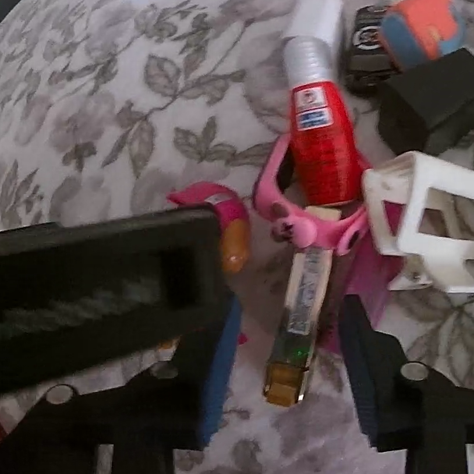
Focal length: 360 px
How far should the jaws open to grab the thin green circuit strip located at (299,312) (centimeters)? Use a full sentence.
The span of the thin green circuit strip located at (299,312) from edge to edge is 1.5 cm.
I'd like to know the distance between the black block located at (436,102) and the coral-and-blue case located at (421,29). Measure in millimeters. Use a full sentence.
A straight line from the black block located at (436,102) to the coral-and-blue case located at (421,29) would be 47 mm long.
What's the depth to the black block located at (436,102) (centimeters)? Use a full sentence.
The black block located at (436,102) lies at roughly 12.9 cm from the camera.
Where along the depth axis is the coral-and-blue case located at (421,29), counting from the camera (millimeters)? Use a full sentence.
From the viewpoint of this photo, the coral-and-blue case located at (421,29) is 146 mm away.
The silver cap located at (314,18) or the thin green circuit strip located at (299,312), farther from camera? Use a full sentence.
Comparing the thin green circuit strip located at (299,312) and the silver cap located at (314,18), the more distant object is the silver cap.
